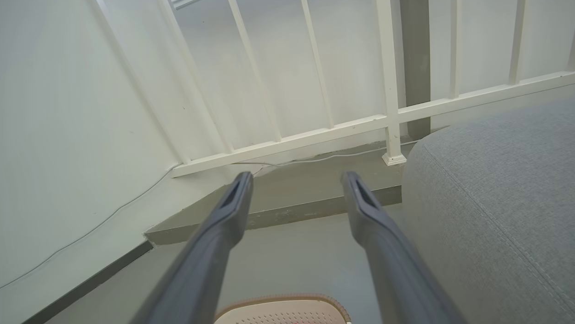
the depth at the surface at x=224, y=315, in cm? around 43.8 centimeters
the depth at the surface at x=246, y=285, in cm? around 62.4 centimeters
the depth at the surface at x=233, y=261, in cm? around 71.1 centimeters
